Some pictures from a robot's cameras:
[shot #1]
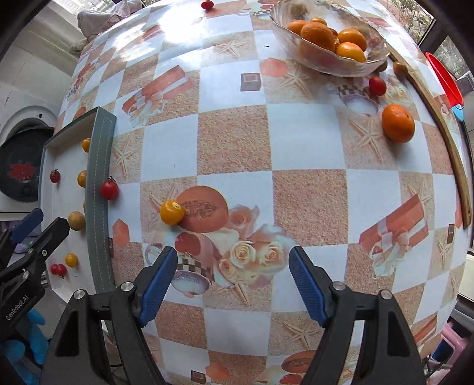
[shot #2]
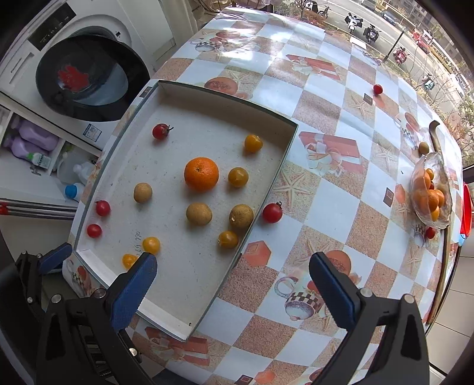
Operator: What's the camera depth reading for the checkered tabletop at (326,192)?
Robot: about 208mm
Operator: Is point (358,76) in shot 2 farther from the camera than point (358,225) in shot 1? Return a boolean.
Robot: true
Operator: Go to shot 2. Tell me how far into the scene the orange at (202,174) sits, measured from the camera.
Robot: about 186mm
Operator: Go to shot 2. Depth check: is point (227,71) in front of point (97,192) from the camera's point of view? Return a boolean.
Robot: false
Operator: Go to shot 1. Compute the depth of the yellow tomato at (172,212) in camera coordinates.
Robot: about 147mm
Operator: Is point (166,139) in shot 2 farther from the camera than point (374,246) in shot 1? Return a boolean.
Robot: true
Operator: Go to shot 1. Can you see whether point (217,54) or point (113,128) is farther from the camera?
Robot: point (113,128)
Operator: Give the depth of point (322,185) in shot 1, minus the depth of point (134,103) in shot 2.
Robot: -113mm
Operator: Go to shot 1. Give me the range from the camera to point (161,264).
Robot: about 89mm
